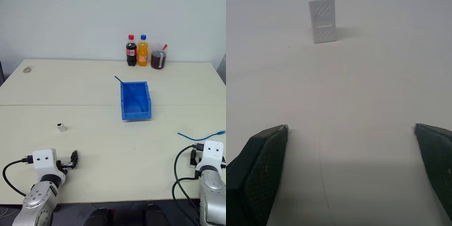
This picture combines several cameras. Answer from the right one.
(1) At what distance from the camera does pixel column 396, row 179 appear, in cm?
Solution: I'd say 8.7 cm.
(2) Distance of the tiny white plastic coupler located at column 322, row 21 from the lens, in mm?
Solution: Depth: 152 mm.
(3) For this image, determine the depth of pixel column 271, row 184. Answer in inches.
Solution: Around 2.9 in.
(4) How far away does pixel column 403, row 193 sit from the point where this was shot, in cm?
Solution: 8.4 cm.
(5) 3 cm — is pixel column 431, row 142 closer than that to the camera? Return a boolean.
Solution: False
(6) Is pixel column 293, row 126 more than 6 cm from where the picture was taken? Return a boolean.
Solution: True
